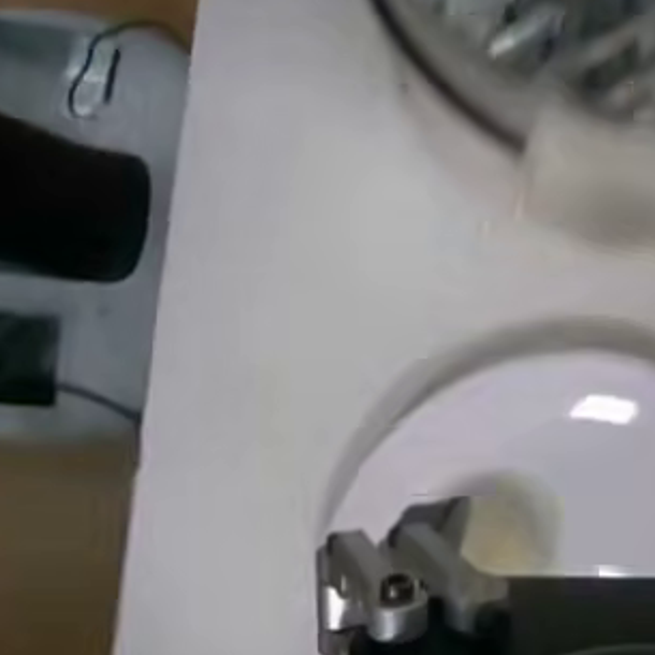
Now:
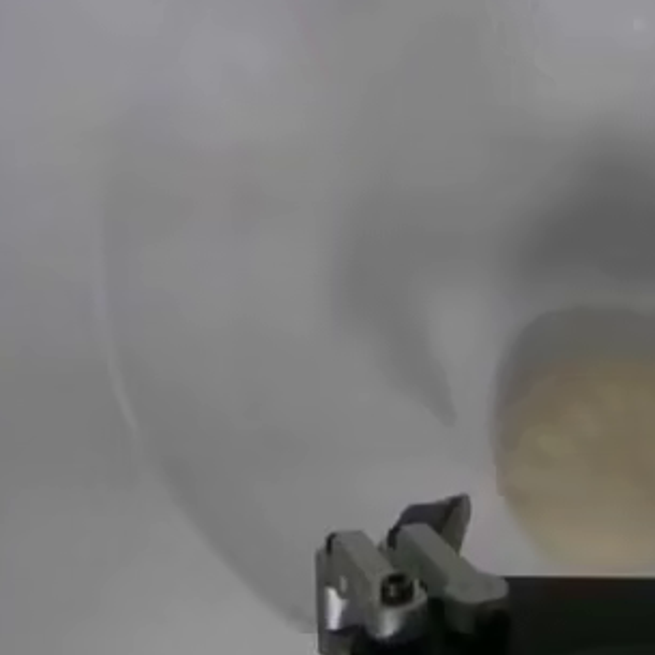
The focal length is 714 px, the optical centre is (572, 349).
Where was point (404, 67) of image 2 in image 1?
[486, 499]
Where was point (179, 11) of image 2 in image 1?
[371, 477]
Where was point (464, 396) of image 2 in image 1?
out of view
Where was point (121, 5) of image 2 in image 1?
[330, 454]
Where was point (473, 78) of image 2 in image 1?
[524, 504]
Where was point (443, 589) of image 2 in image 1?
on the gripper
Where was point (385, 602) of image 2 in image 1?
on the gripper
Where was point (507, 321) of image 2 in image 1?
hidden
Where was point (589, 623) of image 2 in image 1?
on the gripper
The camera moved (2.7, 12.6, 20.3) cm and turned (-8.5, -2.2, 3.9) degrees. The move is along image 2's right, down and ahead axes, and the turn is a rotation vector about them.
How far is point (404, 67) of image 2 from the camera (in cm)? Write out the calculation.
In image 1: (486, 499)
Lens distortion: small
With the camera's turn undone = (486, 499) rotated by (8.5, 2.2, -3.9) degrees = (522, 395)
Disparity in y = 395 - 67 = 328 px
Pixels from centre = 395 - 349 = 46 px
Depth = (focal length · move down - pixels from centre · move ahead) / disparity = (714 · 12.6 - 46 · 20.3) / 328 = (8996.4 - 933.8) / 328 = 8062.6 / 328 = 24.6 cm
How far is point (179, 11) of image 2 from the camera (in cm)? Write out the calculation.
In image 1: (371, 477)
Lens distortion: small
With the camera's turn undone = (371, 477) rotated by (8.5, 2.2, -3.9) degrees = (409, 381)
Disparity in y = 381 - 11 = 370 px
Pixels from centre = 381 - 349 = 32 px
Depth = (focal length · move down - pixels from centre · move ahead) / disparity = (714 · 12.6 - 32 · 20.3) / 370 = (8996.4 - 649.6) / 370 = 8346.8 / 370 = 22.6 cm
